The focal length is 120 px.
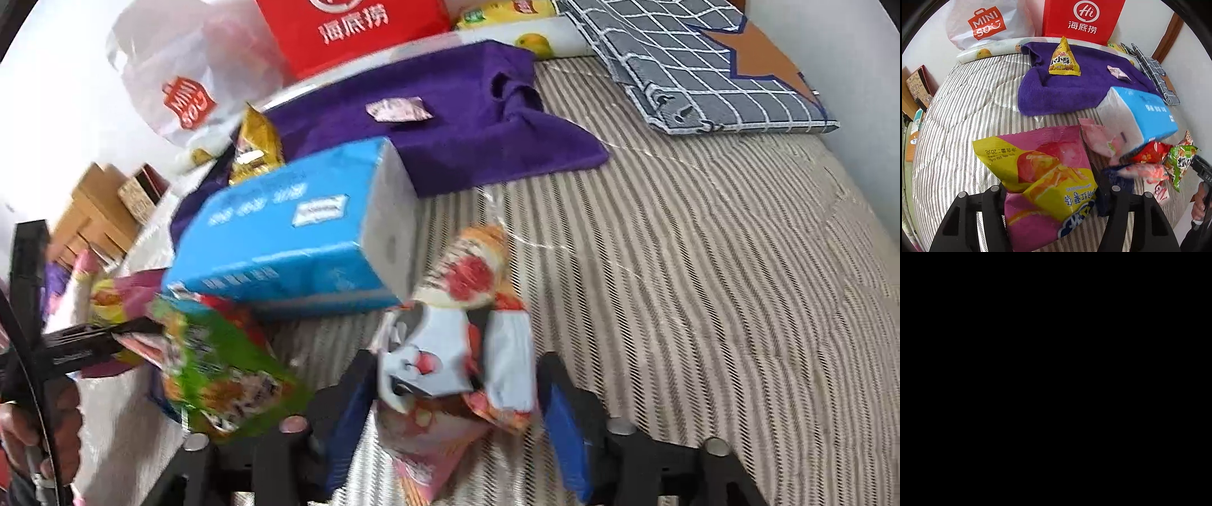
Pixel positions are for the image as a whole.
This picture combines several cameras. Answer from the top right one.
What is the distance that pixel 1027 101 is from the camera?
0.146 meters

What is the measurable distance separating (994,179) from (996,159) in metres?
0.066

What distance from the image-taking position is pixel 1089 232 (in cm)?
9.7

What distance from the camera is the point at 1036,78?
14.7cm

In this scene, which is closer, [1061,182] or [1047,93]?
[1061,182]

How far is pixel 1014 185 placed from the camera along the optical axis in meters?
0.067

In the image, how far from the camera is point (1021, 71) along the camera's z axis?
21.5 centimetres

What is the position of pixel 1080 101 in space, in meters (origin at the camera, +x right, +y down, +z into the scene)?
(0.035, -0.047, 0.158)

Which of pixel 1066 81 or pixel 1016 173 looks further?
pixel 1066 81

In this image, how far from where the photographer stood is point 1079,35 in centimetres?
28.0

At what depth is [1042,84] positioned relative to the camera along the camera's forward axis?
15.5 cm

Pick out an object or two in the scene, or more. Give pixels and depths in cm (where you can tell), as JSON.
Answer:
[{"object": "small pink packet", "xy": [1118, 74], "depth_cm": 24.6}, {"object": "purple towel", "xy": [1067, 91], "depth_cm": 14.4}, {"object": "red paper bag", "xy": [1084, 19]}, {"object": "white plastic bag", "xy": [985, 25]}, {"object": "yellow triangular snack", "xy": [1063, 60], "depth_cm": 19.6}]

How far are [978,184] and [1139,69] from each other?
0.596 meters

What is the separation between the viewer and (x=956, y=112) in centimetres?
14.8

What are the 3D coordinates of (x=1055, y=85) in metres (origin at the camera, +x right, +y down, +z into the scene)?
(0.001, -0.083, 0.192)

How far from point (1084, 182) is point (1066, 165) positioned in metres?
0.018

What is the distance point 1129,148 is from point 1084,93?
0.093 m

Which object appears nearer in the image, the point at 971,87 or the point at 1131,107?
the point at 1131,107
